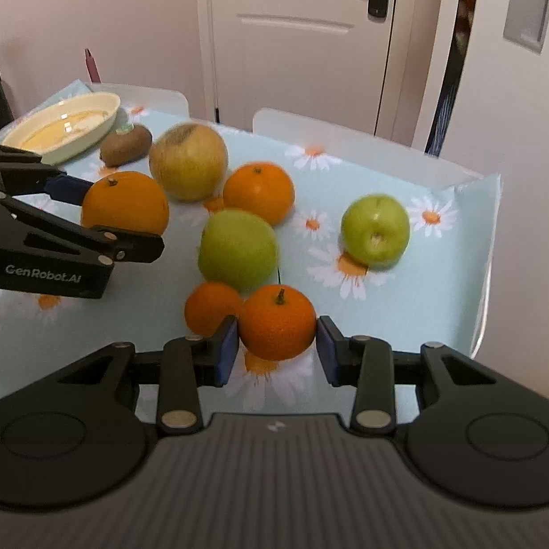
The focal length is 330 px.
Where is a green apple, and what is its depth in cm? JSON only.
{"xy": [239, 247], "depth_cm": 20.2}
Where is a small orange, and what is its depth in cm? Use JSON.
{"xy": [276, 319], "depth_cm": 13.3}
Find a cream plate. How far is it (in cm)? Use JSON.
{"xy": [69, 126], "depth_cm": 42.5}
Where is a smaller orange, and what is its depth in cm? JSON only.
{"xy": [212, 301], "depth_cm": 18.4}
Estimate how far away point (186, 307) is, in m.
0.191
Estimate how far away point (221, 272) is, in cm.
20.7
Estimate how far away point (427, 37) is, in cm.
84.1
